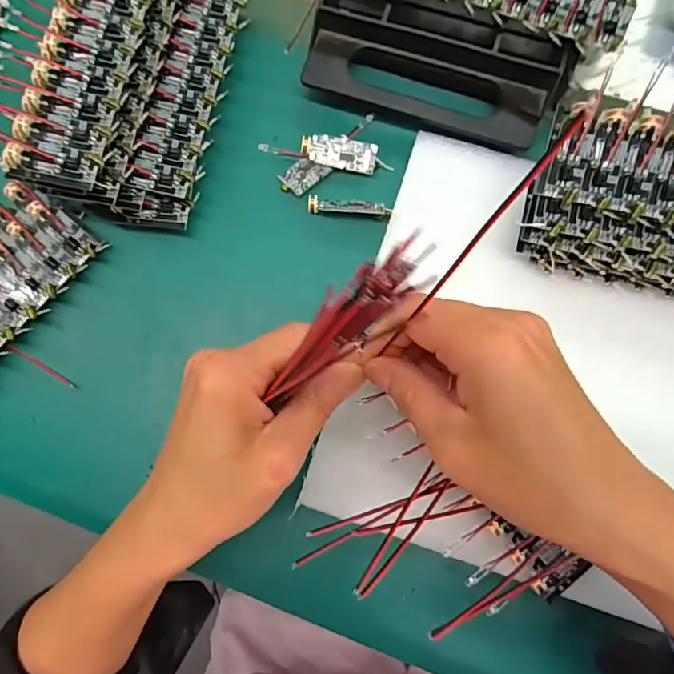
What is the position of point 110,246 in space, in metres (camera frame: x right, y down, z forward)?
(-0.131, -0.051, 0.265)

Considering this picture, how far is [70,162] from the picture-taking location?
22.9cm

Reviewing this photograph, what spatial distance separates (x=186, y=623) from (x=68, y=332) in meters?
0.17

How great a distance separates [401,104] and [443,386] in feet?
0.61

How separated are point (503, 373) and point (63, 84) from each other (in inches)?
10.03

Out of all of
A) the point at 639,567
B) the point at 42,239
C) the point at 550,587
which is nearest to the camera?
the point at 639,567

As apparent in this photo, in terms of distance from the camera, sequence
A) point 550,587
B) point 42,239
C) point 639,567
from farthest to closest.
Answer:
1. point 42,239
2. point 550,587
3. point 639,567

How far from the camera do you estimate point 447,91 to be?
0.28m

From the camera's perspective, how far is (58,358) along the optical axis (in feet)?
0.83

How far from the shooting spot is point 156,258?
268 millimetres

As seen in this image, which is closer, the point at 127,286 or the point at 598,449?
the point at 598,449

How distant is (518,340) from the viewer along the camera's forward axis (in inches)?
5.80

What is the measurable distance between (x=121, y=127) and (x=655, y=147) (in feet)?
0.86

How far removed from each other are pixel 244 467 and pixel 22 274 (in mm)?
184

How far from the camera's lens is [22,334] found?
0.25 meters

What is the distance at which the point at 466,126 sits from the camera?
0.28 metres

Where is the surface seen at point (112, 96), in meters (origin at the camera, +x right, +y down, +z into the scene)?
(-0.116, -0.123, 0.240)

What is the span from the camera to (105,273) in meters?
0.27

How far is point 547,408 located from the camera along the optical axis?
14.6 centimetres

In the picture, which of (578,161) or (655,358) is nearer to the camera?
(578,161)

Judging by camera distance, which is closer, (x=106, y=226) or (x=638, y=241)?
(x=638, y=241)

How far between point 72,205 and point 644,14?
351 millimetres

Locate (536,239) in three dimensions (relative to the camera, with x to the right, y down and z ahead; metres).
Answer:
(0.099, -0.048, 0.245)
